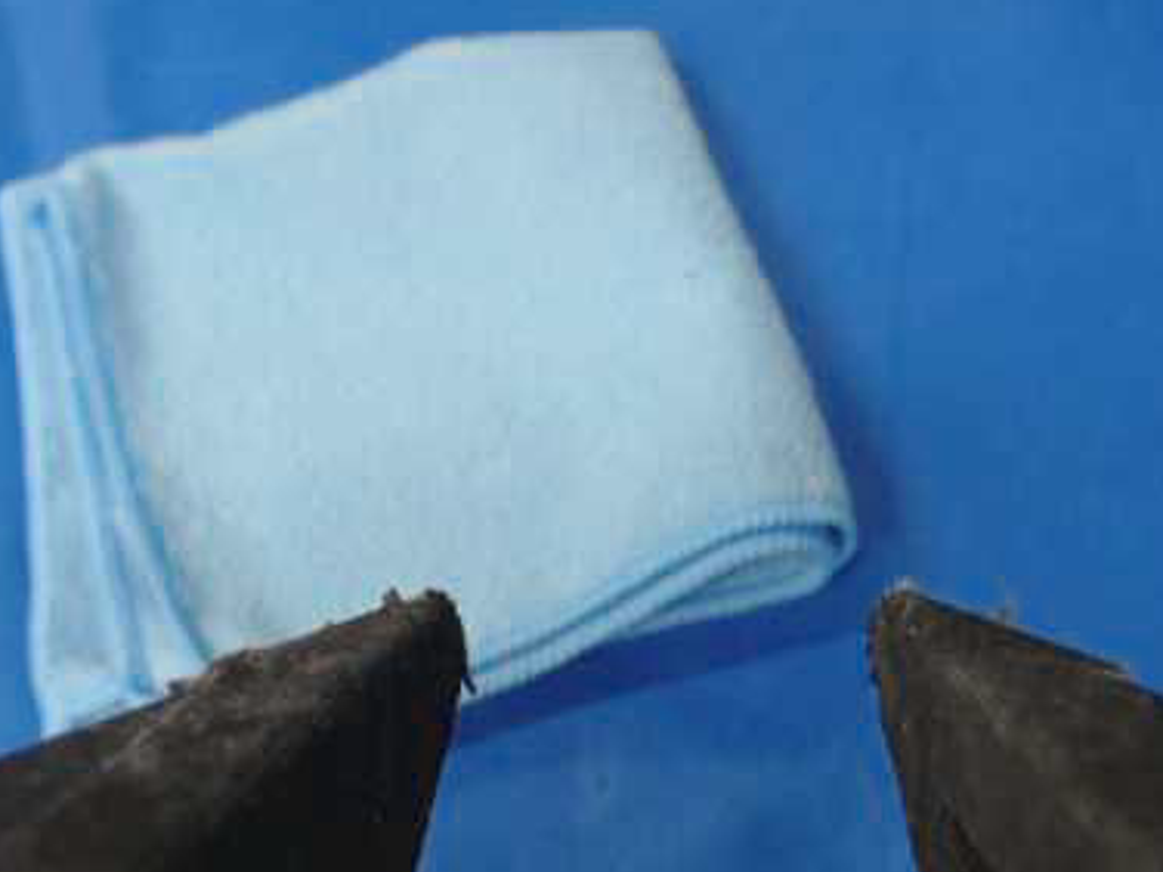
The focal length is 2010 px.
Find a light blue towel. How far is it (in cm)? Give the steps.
Pixel: (416, 326)
Edge pixels: (30, 504), (758, 273)
Size in the image = √((758 - 30)² + (504 - 273)²) = 764 px
Real size ≈ 14.9 cm
Depth = focal length × real size / size in the image = 2010 × 14.9 / 764 = 39.2 cm
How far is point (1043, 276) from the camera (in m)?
0.415
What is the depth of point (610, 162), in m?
0.419
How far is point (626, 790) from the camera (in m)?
0.361
